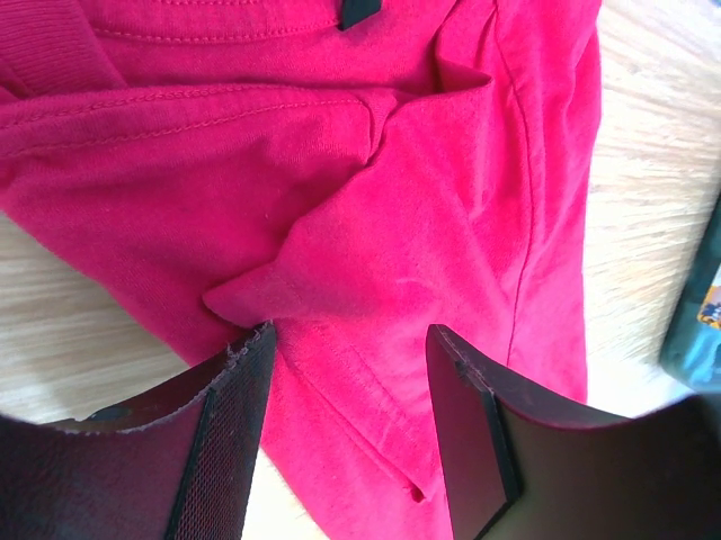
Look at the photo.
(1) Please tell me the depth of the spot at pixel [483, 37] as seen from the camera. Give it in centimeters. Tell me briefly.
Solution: Close to 16.2 centimetres.
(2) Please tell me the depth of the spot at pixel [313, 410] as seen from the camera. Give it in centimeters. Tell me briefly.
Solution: Close to 17.0 centimetres.
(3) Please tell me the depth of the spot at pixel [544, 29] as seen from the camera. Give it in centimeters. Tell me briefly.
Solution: Close to 17.6 centimetres.
